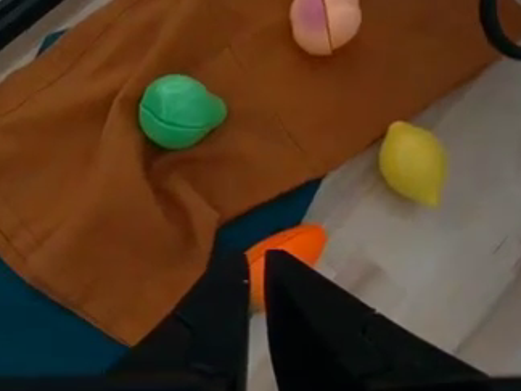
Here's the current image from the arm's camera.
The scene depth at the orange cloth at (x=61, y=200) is 35.7 centimetres.
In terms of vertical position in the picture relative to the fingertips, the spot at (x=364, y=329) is further down.
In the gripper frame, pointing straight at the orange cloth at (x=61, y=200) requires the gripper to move down.
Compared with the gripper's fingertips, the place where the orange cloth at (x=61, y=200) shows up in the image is higher.
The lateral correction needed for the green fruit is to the left.
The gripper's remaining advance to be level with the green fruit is 24.2 centimetres.
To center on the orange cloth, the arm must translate left.
